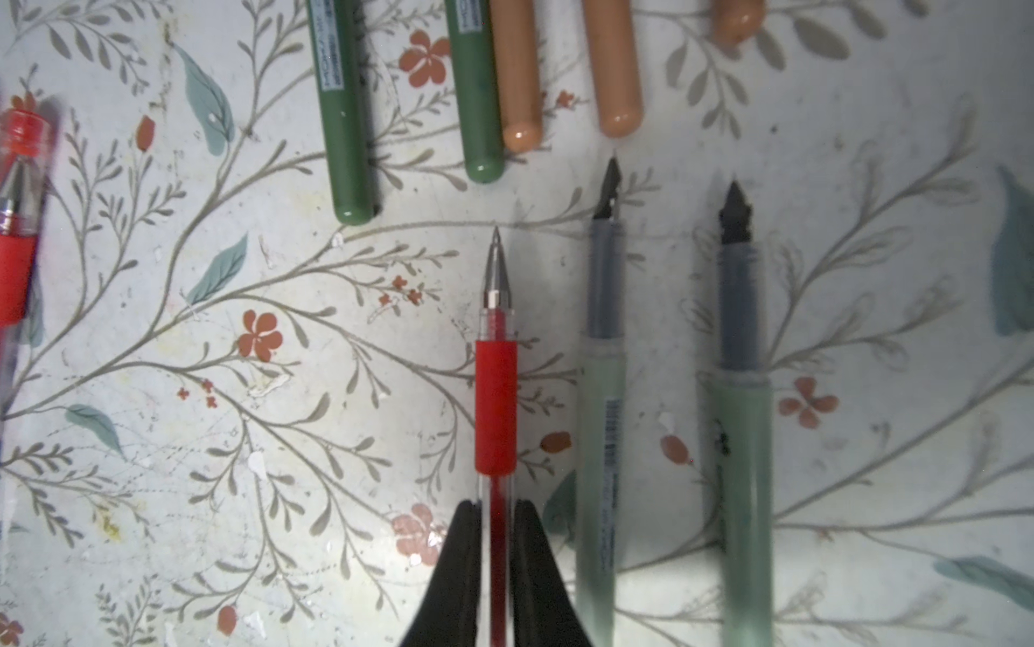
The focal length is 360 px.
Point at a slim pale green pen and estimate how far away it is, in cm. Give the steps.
Position in the image: (332, 30)
Edge pixels: (321, 113), (363, 109)
Size in the image = sqrt((363 - 321)^2 + (113 - 109)^2) = 42 px
Actual size: about 1.1 cm
Depth = focal length * actual size / size in the image = 360 * 1.1 / 42 = 9.4 cm
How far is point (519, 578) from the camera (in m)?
0.070
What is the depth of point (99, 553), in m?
0.131
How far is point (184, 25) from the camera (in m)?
0.108
